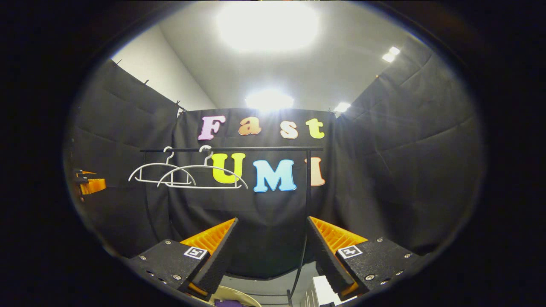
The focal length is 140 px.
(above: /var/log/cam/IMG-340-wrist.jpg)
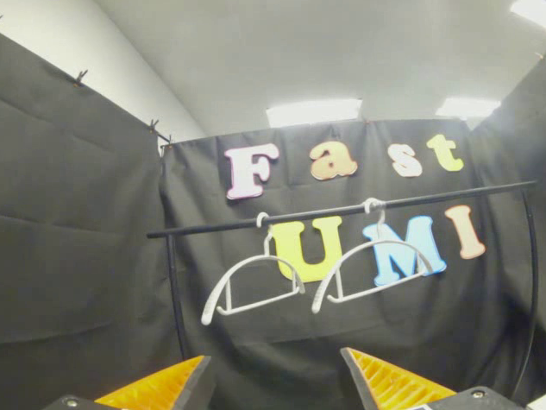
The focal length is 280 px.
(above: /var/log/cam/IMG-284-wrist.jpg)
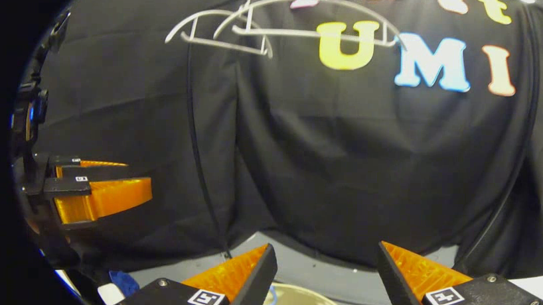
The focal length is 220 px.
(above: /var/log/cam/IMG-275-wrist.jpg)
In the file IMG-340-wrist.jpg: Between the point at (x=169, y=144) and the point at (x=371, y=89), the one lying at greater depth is the point at (x=169, y=144).
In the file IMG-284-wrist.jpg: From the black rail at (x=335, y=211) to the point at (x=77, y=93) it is 113 centimeters.
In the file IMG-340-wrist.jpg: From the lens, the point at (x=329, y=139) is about 136 centimeters away.
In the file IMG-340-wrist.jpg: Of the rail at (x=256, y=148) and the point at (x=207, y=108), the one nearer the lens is the rail at (x=256, y=148).
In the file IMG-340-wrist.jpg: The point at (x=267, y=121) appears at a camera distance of 141 centimeters.
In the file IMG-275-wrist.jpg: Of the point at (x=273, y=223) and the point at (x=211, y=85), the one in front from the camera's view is the point at (x=211, y=85).
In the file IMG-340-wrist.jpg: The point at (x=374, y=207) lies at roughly 60 centimeters from the camera.
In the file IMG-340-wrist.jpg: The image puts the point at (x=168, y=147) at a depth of 52 centimeters.
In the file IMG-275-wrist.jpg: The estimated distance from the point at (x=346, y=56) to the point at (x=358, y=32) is 17 centimeters.
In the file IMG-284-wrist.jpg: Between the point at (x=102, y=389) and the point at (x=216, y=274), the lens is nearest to the point at (x=102, y=389).
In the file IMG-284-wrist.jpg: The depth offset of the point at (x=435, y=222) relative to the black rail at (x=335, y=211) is 60 centimeters.
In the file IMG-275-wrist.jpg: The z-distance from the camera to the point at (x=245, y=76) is 125 centimeters.
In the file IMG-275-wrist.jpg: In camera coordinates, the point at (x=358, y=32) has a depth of 87 centimeters.
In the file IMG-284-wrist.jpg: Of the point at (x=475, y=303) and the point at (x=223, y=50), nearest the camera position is the point at (x=475, y=303).
